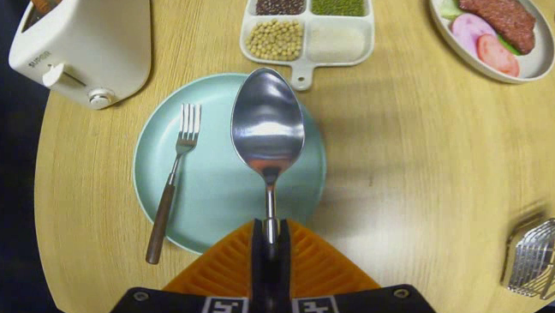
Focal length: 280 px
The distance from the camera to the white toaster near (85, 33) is 194 mm.
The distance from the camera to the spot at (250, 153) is 157 mm.
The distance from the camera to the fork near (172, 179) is 272 mm.
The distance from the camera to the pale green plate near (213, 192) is 288 mm.
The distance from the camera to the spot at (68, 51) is 193 mm.
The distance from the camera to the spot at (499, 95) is 252 mm.
